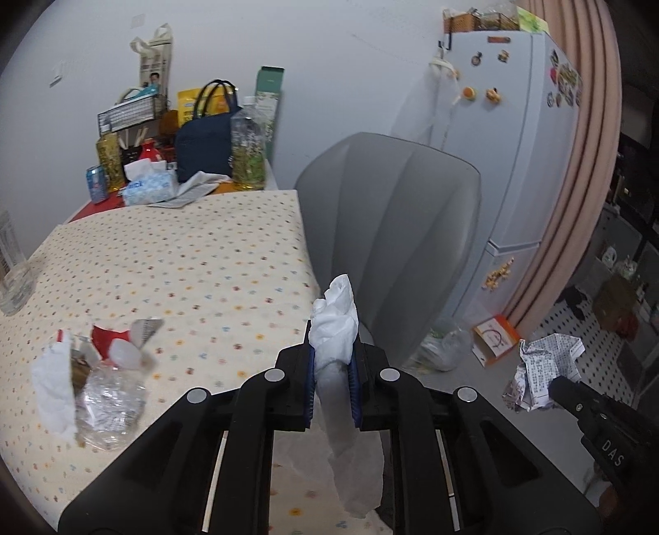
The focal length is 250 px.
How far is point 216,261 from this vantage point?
34.2 cm

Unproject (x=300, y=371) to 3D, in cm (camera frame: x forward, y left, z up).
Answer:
(8.3, 1.0, -3.8)

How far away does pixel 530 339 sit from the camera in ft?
3.72

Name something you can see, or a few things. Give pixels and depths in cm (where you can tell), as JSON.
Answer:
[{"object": "dotted cloth", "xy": [185, 255], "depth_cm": 34.5}, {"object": "red scrap", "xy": [105, 337]}, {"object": "crushed clear plastic wrapper", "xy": [109, 397]}, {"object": "navy bag", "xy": [204, 148], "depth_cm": 55.8}, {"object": "fridge", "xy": [519, 136], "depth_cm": 59.1}, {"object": "grey chair", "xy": [395, 230], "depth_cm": 55.1}]

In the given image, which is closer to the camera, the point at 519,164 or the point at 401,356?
the point at 401,356

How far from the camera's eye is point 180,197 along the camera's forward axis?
52.2 centimetres

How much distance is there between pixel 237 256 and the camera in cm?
35.7

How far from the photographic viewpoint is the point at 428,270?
44.8 cm

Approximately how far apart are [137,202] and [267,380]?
1.992ft

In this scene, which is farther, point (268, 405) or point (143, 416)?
point (143, 416)

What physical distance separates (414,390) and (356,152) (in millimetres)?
624

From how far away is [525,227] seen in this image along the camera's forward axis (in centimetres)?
79.0

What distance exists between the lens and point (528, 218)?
76.2 centimetres

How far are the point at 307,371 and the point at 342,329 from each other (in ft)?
0.08

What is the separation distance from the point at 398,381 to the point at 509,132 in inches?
37.39

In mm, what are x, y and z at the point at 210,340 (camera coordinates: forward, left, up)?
(235, 124, -80)

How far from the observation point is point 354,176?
606 millimetres

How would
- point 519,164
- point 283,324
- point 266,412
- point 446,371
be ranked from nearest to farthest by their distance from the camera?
1. point 266,412
2. point 283,324
3. point 519,164
4. point 446,371
